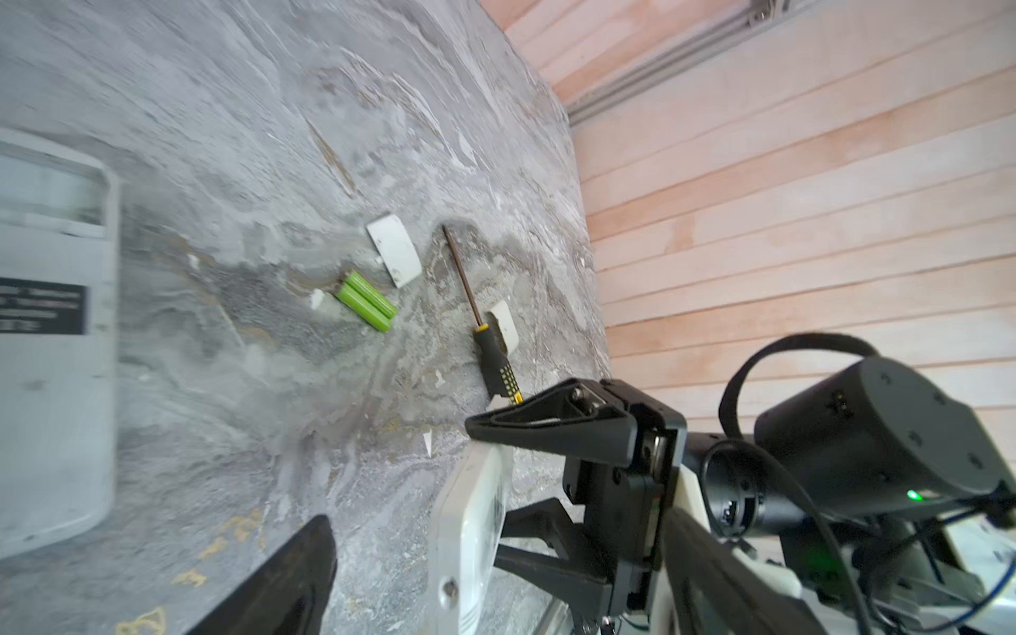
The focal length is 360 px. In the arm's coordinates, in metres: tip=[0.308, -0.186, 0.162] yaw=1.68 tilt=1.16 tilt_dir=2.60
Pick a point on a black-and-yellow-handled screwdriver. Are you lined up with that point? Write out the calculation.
Black-and-yellow-handled screwdriver: at (497, 363)
Spot straight below the gripper: (242, 505)
Error right in the image ~ 0.191 m
Error up in the image ~ 0.105 m
Image right, in the arm's axes = (cos(yaw), sin(yaw)) = (cos(1.68), sin(1.68)) = (-0.109, 0.994)
Image up, in the arm's axes = (-sin(yaw), cos(yaw)) = (-0.994, -0.109)
Move = error right * image right + error up * image up = 0.191 * (-0.109, 0.994) + 0.105 * (-0.994, -0.109) = (-0.125, 0.178) m
Target = tip + move = (0.308, -0.186) + (-0.125, 0.178) = (0.183, -0.008) m
Length of the move = sqrt((-0.125)**2 + 0.178**2) = 0.218 m
Lined up (within 0.02 m)? 0.218 >= 0.02, so no
